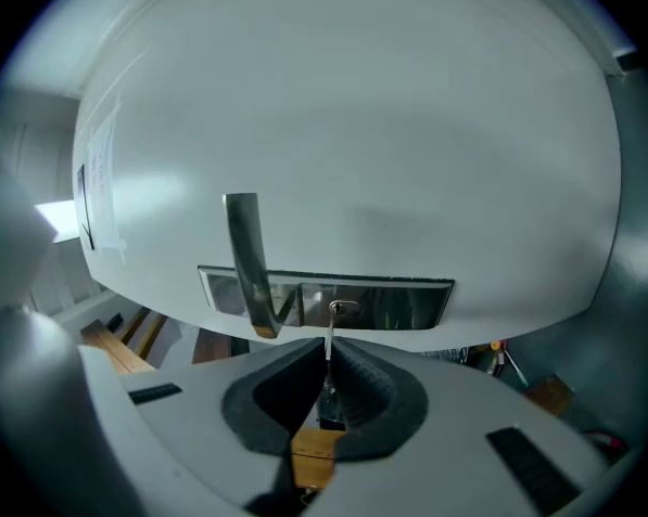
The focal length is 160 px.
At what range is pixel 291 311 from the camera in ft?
0.678

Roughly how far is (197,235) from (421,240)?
285 mm

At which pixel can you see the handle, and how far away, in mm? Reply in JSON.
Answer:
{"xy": [246, 261], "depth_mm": 113}

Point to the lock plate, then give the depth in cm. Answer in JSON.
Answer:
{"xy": [391, 306], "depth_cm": 19.2}

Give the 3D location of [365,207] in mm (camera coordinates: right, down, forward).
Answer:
(42, -52, 161)

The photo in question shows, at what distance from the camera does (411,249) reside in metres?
0.170

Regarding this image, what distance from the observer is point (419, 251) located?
17.0 centimetres

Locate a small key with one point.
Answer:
(328, 357)

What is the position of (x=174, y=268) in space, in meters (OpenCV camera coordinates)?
(-0.251, 0.016, 0.221)

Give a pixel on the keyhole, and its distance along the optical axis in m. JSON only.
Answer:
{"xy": [339, 308], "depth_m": 0.201}

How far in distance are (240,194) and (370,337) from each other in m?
0.236

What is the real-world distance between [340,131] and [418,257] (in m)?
0.158

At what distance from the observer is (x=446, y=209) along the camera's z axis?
14.9cm

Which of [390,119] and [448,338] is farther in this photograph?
[448,338]

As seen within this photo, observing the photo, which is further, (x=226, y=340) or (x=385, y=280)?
(x=226, y=340)

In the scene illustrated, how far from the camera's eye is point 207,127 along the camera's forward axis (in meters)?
0.142

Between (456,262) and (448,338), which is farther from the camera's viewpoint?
(448,338)

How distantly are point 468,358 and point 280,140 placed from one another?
3.979ft

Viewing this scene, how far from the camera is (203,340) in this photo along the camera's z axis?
75.1 centimetres

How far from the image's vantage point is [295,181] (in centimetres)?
15.9

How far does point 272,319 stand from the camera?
5.89 inches
